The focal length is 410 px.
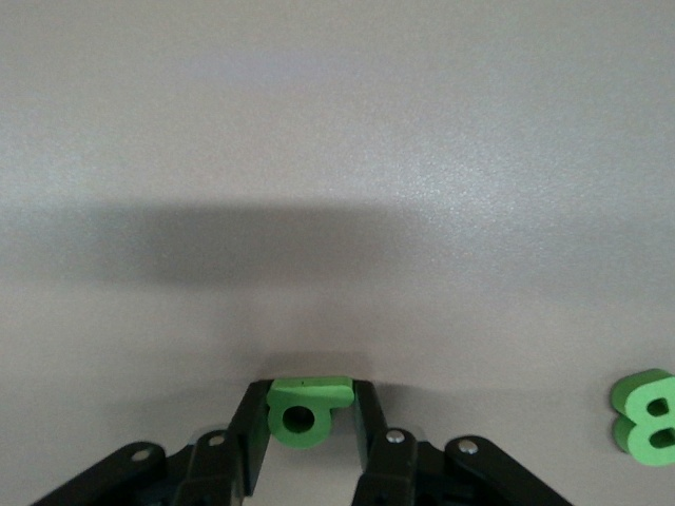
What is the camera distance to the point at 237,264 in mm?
151

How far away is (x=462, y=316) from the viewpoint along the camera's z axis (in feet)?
0.49

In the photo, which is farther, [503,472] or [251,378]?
[251,378]

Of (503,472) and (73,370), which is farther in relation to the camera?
(73,370)

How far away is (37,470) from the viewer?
0.16 metres

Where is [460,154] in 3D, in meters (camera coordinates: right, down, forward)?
(0.043, -0.036, 0.145)

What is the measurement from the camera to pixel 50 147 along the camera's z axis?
14.9cm

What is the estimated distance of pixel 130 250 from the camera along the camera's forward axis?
0.15 metres

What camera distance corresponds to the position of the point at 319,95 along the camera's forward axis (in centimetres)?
14.5

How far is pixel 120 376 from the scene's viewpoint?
156 millimetres

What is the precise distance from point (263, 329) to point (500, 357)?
0.09 meters

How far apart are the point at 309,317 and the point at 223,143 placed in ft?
0.23

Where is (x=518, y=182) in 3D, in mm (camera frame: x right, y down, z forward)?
(64, -26, 145)

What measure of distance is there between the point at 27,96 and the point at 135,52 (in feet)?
0.14

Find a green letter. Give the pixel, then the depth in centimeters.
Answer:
(306, 410), 15.5 centimeters

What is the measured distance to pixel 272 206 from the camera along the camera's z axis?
5.85 inches

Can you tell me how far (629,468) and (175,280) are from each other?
185mm
